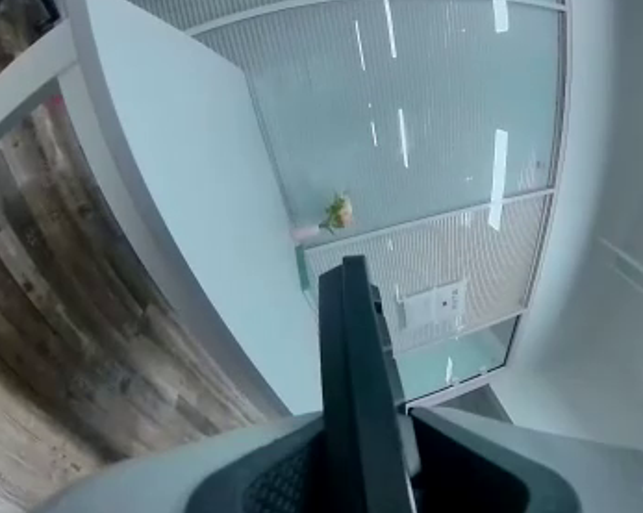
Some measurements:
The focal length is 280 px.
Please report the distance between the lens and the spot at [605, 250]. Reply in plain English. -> Close to 1.59 m.
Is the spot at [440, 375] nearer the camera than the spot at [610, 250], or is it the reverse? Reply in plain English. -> The nearer one is the spot at [610, 250].
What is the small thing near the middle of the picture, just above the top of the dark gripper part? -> A bunch of flowers
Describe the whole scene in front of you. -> You are looking at a room from a tilted angle, with your dark gripper at the bottom of the view. A plain white surface runs through the middle, with a wood-patterned surface to its left and a few flowers at its right edge. Behind it are framed glass panels reflecting bright strips of light, with a white sheet showing dark markings on one of them, and a pale wall at the right.
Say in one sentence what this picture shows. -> A tilted wide-angle view of an indoor space shows a dark gripper in front of a white surface, glass panels with blinds or ribbed lines, and a wood-look surface at the left.
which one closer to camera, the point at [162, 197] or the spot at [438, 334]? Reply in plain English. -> The point at [162, 197] is in front.
